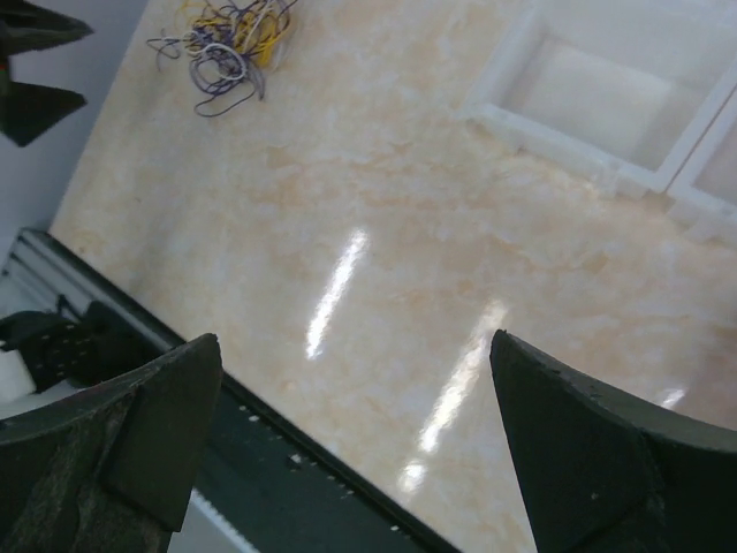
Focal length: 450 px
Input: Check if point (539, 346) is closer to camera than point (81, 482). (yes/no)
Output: No.
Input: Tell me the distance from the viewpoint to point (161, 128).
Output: Roughly 23.4 in.
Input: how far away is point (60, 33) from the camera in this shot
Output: Roughly 14.6 in.
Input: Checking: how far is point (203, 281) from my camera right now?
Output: Roughly 21.2 in.
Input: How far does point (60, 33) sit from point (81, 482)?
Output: Roughly 17.0 in.
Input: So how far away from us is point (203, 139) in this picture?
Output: Roughly 22.2 in.
